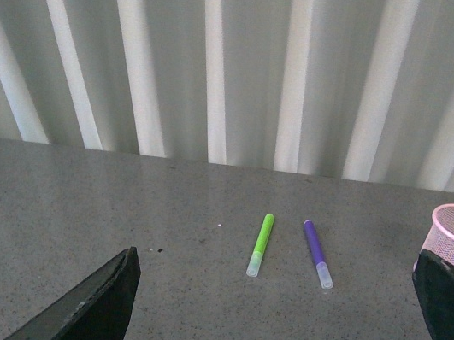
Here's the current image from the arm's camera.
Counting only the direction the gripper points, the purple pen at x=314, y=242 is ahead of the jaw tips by 324 millimeters.
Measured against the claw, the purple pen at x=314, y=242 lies right.
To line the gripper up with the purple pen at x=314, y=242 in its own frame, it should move 98 millimeters to the right and 250 millimeters down.
